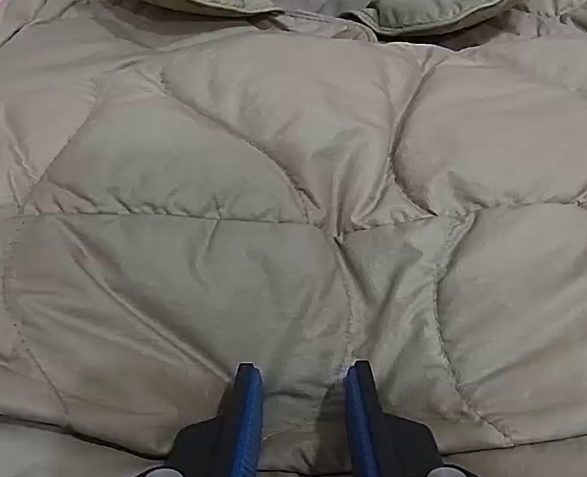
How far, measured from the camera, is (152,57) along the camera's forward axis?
215 mm

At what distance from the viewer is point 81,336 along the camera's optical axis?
112 mm

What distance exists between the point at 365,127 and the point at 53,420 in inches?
4.79

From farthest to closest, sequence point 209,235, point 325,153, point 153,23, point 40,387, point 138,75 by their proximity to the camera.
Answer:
point 153,23
point 138,75
point 325,153
point 209,235
point 40,387

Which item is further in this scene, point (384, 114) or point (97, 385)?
point (384, 114)

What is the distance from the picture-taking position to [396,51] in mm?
198

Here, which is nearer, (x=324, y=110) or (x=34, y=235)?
(x=34, y=235)

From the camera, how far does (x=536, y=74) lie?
7.12 inches

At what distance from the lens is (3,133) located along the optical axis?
0.590 feet

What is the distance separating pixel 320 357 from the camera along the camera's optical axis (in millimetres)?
110

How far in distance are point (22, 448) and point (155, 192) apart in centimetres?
8.0

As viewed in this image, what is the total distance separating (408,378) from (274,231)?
51 millimetres

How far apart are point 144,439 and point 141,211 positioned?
0.216ft

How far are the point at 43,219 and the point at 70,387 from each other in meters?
0.056

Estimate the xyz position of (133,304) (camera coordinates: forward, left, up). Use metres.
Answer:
(0.118, 0.037, -0.015)

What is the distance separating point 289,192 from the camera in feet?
0.476

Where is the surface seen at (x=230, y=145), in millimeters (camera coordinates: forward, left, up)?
(161, 20, 29)

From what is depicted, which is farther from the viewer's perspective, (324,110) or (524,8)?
(524,8)

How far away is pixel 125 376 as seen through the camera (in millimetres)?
106

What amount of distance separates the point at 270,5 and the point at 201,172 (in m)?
0.125

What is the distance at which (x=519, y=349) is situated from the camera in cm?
10.8

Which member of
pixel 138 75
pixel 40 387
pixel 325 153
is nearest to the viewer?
pixel 40 387

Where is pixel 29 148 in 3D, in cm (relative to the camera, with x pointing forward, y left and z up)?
(16.9, 9.5, 3.3)
